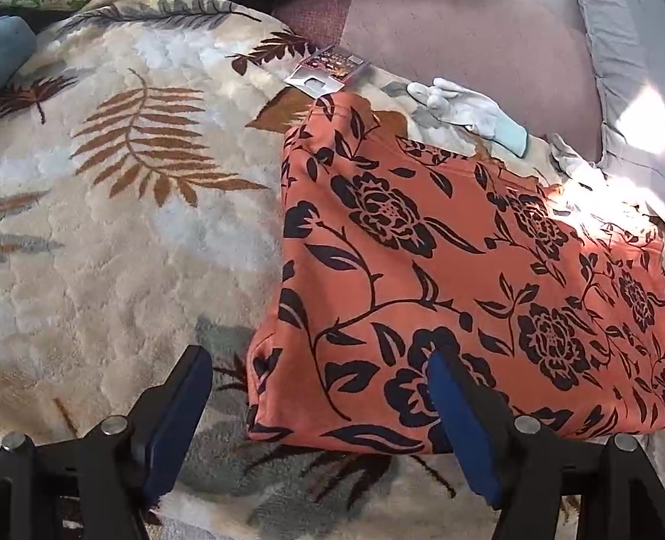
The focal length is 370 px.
The camera's distance to the point at (178, 275) comes out to 198mm.
The point at (547, 189) lies at roughly 361mm from the camera.
Between the point at (73, 206) and the point at (17, 267), the lens is nearest to the point at (17, 267).
Measured from the camera, the point at (277, 183) is 264mm away.
